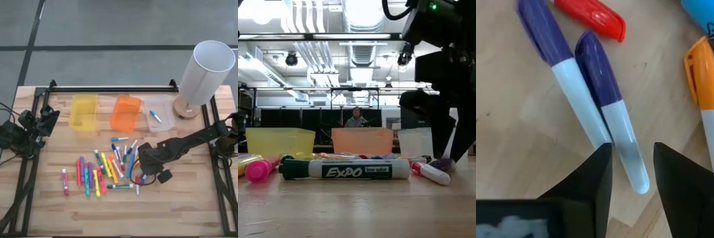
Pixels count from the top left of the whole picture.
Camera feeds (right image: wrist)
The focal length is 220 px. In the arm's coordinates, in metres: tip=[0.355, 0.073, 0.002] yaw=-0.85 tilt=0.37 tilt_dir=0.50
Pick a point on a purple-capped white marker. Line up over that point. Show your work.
Purple-capped white marker: at (610, 109)
Where the gripper would land: (636, 154)
Gap right in the picture ≈ -0.014 m
Gap up in the picture ≈ 0.023 m
Picture right, in the arm's axes = (cos(yaw), sin(yaw)) = (cos(-0.85), sin(-0.85)) = (0.660, -0.751)
Picture up, in the arm's axes = (-sin(yaw), cos(yaw)) = (0.751, 0.660)
Move = gap right × picture right + gap up × picture up = -0.014 × (0.660, -0.751) + 0.023 × (0.751, 0.660) = (0.008, 0.026) m
Goal = tip + move = (0.355, 0.073) + (0.008, 0.026) = (0.363, 0.099) m
Distance to move = √(0.008² + 0.026²) = 0.027 m
Lined up before the move (within 0.02 m)? 0.027 ≥ 0.02, so no
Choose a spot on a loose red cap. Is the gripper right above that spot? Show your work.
Loose red cap: at (590, 17)
Where the gripper would land: (636, 154)
Gap right in the picture ≈ -0.024 m
Gap up in the picture ≈ 0.069 m
Picture right, in the arm's axes = (cos(yaw), sin(yaw)) = (cos(-0.85), sin(-0.85)) = (0.660, -0.751)
Picture up, in the arm's axes = (-sin(yaw), cos(yaw)) = (0.751, 0.660)
Move = gap right × picture right + gap up × picture up = -0.024 × (0.660, -0.751) + 0.069 × (0.751, 0.660) = (0.036, 0.064) m
Goal = tip + move = (0.355, 0.073) + (0.036, 0.064) = (0.391, 0.137) m
Distance to move = √(0.036² + 0.064²) = 0.073 m
Lined up (within 0.02 m)? 0.073 ≥ 0.02, so no
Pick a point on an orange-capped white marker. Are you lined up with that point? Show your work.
Orange-capped white marker: at (708, 104)
Where the gripper would land: (636, 154)
Gap right in the picture ≈ 0.039 m
Gap up in the picture ≈ 0.026 m
Picture right, in the arm's axes = (cos(yaw), sin(yaw)) = (cos(-0.85), sin(-0.85)) = (0.660, -0.751)
Picture up, in the arm's axes = (-sin(yaw), cos(yaw)) = (0.751, 0.660)
Move = gap right × picture right + gap up × picture up = 0.039 × (0.660, -0.751) + 0.026 × (0.751, 0.660) = (0.045, -0.012) m
Goal = tip + move = (0.355, 0.073) + (0.045, -0.012) = (0.400, 0.061) m
Distance to move = √(0.045² + (-0.012)²) = 0.047 m
Lined up (within 0.02 m)? 0.047 ≥ 0.02, so no
